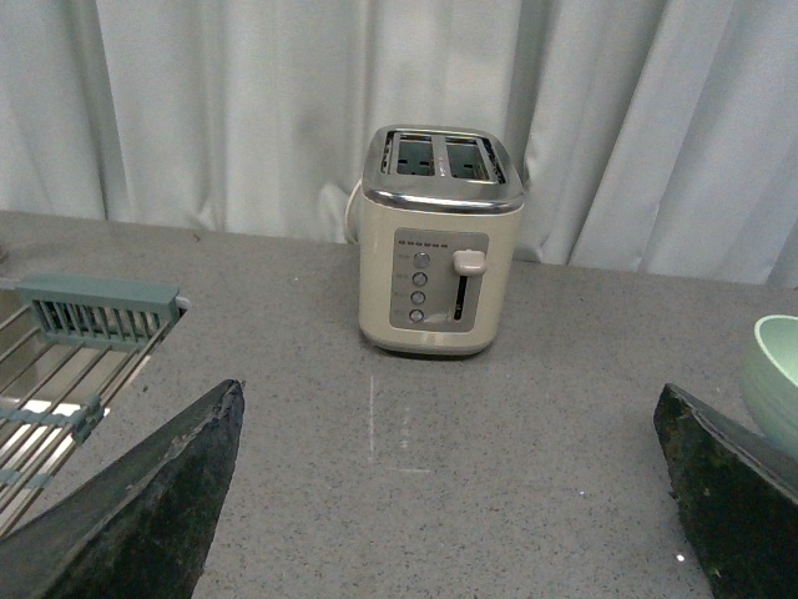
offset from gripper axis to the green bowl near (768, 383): right by 22.5 centimeters, down by 13.1 centimeters
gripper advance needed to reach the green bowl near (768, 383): 16.7 centimeters
